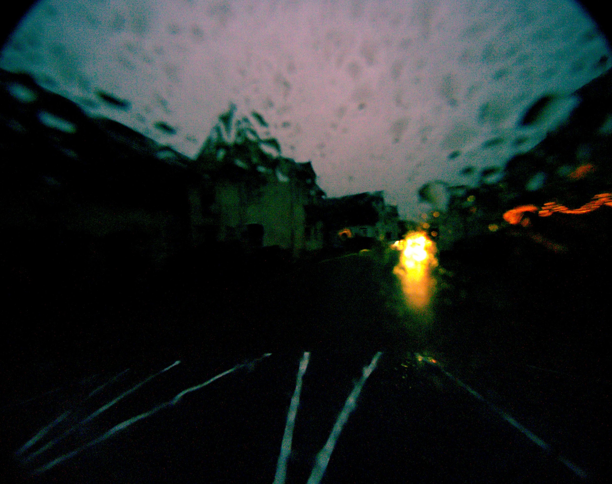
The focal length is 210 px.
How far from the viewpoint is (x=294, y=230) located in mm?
15229

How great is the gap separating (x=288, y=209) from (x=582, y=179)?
13752 mm

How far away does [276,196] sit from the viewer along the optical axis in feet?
48.2

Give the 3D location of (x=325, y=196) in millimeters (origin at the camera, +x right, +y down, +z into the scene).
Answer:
(2165, -5589, 25184)

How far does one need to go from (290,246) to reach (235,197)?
538cm

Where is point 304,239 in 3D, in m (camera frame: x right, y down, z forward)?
(-0.24, -0.44, 17.57)

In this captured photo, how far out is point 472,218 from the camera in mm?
15951

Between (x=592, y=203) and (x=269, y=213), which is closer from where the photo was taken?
(x=592, y=203)

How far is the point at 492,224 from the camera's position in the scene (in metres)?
15.5

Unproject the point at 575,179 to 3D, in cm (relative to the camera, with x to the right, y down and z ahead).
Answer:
(1104, -264, 882)

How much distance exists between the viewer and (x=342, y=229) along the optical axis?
3987cm

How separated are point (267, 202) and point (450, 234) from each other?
14213mm

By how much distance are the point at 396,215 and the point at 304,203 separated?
49320 millimetres

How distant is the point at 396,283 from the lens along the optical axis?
8.56 m

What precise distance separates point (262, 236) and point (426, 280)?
10598 millimetres

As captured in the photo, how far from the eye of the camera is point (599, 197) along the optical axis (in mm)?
5841

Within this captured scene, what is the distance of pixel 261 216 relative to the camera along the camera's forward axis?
49.5 feet

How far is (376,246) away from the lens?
3605 cm

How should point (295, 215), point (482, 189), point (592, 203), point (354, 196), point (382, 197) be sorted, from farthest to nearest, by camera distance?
point (354, 196) → point (382, 197) → point (482, 189) → point (295, 215) → point (592, 203)

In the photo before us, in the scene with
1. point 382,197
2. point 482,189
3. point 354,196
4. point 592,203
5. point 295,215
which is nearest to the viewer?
point 592,203

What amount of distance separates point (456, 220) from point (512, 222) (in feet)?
30.3

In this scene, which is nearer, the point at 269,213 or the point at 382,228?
the point at 269,213

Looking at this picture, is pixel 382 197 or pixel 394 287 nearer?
pixel 394 287
